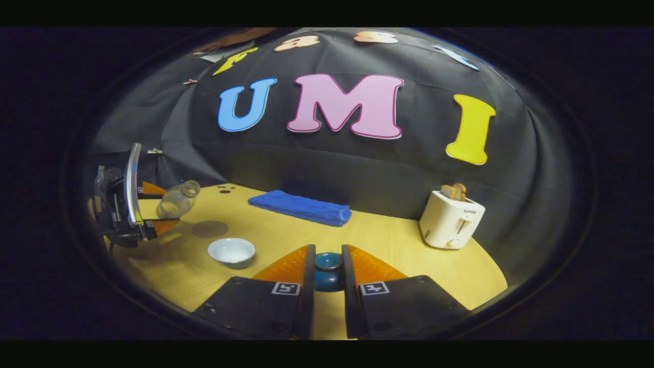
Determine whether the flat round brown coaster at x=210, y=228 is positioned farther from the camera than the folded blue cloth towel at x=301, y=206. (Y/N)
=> N.
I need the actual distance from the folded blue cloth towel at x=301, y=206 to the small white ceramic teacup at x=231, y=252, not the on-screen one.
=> 301 millimetres.
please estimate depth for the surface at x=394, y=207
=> 505 millimetres.
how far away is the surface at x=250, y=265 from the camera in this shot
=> 219 millimetres.
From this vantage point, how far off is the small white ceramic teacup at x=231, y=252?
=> 223 millimetres.
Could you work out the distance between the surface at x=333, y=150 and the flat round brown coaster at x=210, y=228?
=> 449 millimetres.
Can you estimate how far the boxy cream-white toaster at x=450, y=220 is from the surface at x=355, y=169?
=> 339 millimetres.
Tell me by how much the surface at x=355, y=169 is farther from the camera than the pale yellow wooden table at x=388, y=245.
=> 148 millimetres.
